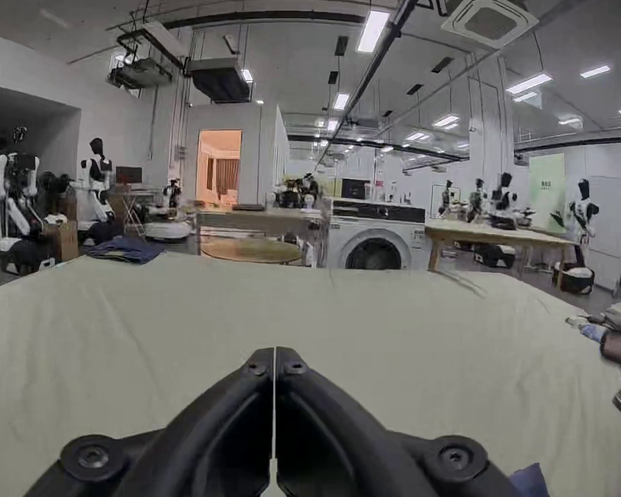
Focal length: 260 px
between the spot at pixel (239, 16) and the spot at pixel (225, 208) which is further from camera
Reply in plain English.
Of the spot at pixel (239, 16) and the spot at pixel (225, 208), the one with the larger depth is the spot at pixel (239, 16).

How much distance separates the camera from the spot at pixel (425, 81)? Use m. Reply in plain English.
Seen from the camera, the spot at pixel (425, 81) lies at a depth of 7.36 metres.

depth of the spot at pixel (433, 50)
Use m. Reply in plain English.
From the lens, the spot at pixel (433, 50) is about 5.39 metres away.

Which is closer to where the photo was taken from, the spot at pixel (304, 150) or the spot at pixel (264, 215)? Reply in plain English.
Weighing the spot at pixel (304, 150) against the spot at pixel (264, 215) for camera distance, the nearer is the spot at pixel (264, 215).

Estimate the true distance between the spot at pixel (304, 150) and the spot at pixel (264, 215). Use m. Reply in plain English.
Straight-line distance, the spot at pixel (304, 150) to the spot at pixel (264, 215): 7.48 metres.

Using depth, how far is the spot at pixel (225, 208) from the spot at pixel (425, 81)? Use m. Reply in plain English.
Between the spot at pixel (225, 208) and the spot at pixel (425, 81), the distance is 9.21 metres.

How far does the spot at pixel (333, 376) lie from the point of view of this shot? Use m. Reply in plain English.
Relative to the camera, the spot at pixel (333, 376) sits at a depth of 0.40 metres.

